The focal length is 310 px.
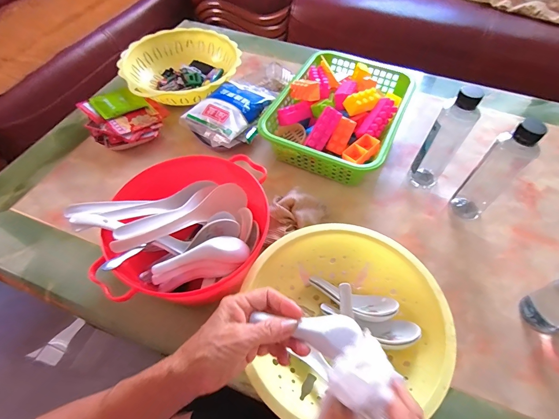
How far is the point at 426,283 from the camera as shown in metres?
0.39

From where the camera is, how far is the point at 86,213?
40.1 centimetres

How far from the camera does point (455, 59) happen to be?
1.05 m

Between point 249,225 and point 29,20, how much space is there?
1182mm

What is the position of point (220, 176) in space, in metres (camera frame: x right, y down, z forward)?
(-0.091, -0.051, 0.491)

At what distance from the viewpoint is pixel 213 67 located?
28.53 inches

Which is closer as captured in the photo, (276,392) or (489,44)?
(276,392)

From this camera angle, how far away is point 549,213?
0.54m

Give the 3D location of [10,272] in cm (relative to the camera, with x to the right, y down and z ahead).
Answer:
(-40.6, 9.6, 47.2)

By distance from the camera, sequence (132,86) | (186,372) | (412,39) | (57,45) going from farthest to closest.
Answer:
(412,39) → (57,45) → (132,86) → (186,372)

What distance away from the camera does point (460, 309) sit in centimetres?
43.6

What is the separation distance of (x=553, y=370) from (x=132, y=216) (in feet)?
1.91

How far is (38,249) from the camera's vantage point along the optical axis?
0.49 metres

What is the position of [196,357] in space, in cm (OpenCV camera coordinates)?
(-7.2, 12.9, 26.6)

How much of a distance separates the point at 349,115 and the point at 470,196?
25.7 cm

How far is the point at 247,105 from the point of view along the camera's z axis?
1.989 feet

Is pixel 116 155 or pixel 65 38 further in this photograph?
pixel 65 38

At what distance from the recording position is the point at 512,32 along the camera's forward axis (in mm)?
1025

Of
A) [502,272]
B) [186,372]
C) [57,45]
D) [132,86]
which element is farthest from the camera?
[57,45]

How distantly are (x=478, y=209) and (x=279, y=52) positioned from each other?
0.66m

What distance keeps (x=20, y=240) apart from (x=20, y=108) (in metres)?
0.61

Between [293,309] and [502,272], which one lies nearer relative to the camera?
[293,309]

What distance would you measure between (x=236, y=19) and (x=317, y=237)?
49.74 inches
